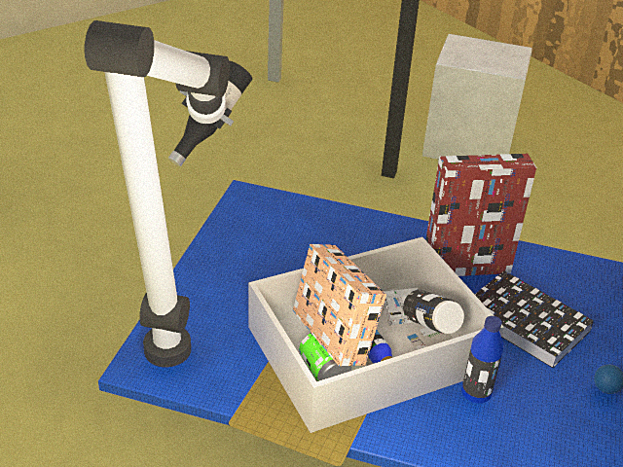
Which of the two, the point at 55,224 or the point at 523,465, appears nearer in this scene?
the point at 523,465

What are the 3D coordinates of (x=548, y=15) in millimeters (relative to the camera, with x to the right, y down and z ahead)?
(1136, -1047, 4193)

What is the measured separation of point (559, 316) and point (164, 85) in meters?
2.569

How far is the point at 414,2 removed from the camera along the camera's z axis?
2.990 metres

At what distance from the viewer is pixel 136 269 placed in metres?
2.921

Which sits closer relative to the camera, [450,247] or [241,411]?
[241,411]

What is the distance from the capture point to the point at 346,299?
5.148 ft

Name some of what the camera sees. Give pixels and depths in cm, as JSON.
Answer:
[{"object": "card", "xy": [426, 338], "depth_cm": 179.5}, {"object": "ball", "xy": [608, 378], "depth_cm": 166.8}]

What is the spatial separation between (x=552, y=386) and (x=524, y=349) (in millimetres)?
104

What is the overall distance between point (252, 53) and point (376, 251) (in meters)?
2.619

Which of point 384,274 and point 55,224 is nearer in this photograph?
point 384,274

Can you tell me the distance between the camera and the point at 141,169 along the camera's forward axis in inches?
53.77

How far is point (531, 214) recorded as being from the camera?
3.288 m

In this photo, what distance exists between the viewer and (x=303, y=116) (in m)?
3.785

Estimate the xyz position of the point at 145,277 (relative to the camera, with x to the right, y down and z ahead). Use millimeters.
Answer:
(-298, 79, 1568)

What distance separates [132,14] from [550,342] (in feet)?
11.123

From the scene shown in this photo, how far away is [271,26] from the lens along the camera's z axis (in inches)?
151.98

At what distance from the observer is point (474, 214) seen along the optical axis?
1.859 meters
